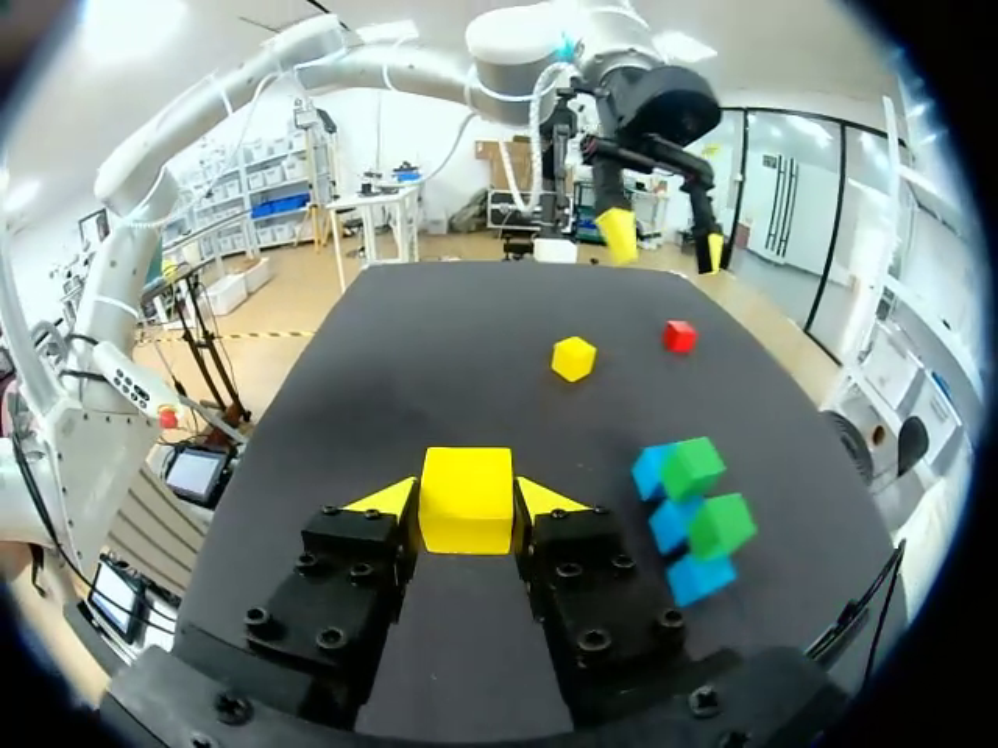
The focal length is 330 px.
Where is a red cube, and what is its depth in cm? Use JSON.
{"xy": [680, 335], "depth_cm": 35.6}
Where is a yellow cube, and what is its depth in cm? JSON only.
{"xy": [573, 359], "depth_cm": 31.2}
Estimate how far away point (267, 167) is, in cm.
317.9
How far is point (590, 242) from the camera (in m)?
3.694
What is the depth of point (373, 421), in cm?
27.3
